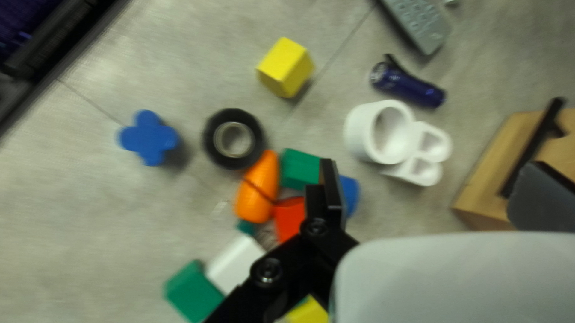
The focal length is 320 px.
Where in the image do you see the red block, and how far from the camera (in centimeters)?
(288, 216), 30.3 centimeters

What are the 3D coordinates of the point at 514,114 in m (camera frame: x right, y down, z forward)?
(0.298, -0.062, 0.420)

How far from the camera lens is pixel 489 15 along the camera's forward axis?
0.409 meters

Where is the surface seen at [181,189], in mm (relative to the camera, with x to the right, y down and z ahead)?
(-100, 26, 302)

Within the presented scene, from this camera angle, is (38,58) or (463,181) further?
(463,181)

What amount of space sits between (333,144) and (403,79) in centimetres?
10.3

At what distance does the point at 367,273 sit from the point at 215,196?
0.255 meters

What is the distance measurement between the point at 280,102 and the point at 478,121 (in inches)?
10.57

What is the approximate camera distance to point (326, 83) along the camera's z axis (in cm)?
34.2

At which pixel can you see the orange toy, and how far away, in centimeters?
(256, 194), 29.0 centimeters

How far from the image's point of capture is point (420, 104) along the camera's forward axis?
38.1 centimetres

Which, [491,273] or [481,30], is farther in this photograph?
[481,30]

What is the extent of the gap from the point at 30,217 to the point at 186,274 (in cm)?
13.7

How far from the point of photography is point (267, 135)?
32.5cm

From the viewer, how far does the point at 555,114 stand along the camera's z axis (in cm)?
33.3

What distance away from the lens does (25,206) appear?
0.864 ft

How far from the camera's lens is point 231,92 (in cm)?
31.1

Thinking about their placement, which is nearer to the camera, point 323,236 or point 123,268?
point 323,236

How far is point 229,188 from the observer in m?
0.316
